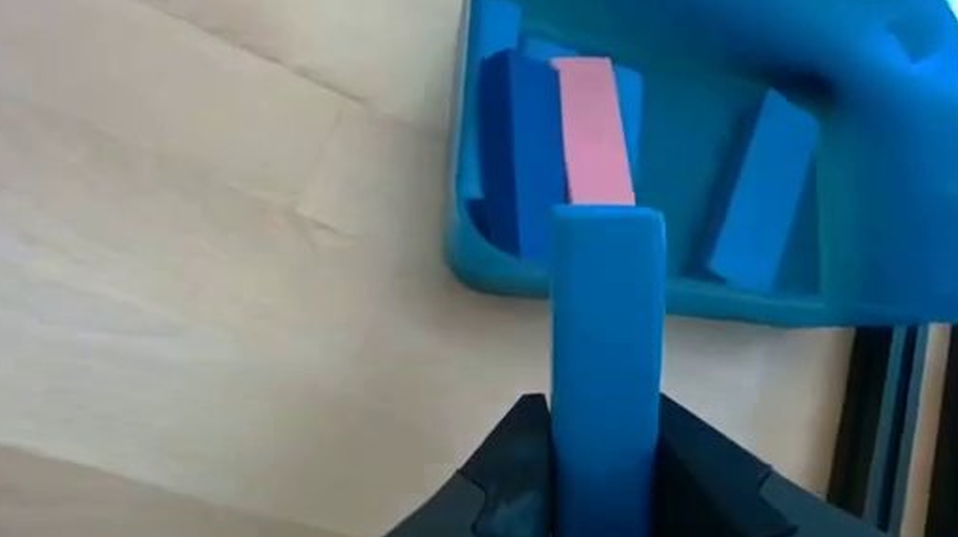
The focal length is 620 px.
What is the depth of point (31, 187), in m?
0.184
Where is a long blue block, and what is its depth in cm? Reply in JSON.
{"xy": [606, 340], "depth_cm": 8.3}
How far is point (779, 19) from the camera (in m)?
0.239
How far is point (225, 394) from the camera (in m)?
0.191
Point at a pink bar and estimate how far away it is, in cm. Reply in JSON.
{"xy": [591, 127], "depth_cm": 21.4}
